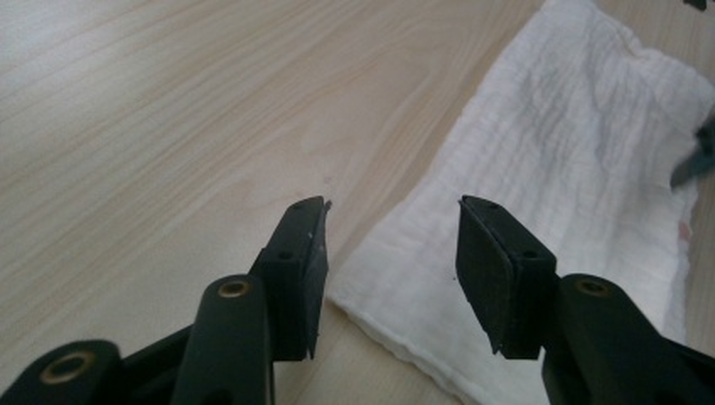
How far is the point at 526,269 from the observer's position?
0.234ft

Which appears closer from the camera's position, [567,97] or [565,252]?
[565,252]

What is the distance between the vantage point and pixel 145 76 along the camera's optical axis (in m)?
0.17

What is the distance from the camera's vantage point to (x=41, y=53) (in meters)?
0.17

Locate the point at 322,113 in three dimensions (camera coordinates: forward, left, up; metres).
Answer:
(0.184, 0.018, 0.045)

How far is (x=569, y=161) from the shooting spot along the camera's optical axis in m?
0.20

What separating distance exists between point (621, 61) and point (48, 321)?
0.35m

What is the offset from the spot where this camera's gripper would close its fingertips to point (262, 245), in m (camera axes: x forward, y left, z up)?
(0.032, 0.048, -0.010)

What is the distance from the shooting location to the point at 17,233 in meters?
0.13

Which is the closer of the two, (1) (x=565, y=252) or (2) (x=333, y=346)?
(2) (x=333, y=346)

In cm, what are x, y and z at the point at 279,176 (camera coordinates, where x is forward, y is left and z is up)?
(16.2, 3.5, 1.2)

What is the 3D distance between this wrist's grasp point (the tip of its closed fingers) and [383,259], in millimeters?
44

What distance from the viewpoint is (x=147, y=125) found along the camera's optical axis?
0.16 metres

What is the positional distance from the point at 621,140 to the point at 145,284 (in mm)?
264

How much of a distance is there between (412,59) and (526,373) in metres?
0.17

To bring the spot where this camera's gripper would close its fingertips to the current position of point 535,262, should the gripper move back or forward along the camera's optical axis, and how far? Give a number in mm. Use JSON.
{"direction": "back", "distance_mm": 42}

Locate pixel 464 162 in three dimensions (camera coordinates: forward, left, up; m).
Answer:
(0.180, -0.053, 0.020)

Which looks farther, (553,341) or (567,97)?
(567,97)

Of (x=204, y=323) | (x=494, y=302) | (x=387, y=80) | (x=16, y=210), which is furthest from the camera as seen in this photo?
(x=387, y=80)

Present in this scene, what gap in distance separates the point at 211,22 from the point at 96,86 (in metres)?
0.07

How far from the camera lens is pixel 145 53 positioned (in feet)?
0.59

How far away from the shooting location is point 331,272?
0.15 m

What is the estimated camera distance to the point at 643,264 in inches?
7.08

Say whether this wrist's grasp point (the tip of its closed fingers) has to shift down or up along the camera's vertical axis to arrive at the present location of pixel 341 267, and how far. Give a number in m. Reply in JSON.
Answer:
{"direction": "down", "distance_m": 0.019}

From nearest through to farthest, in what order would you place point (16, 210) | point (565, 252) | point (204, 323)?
point (204, 323)
point (16, 210)
point (565, 252)

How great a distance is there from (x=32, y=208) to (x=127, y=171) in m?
0.03

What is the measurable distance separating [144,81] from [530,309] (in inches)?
7.24
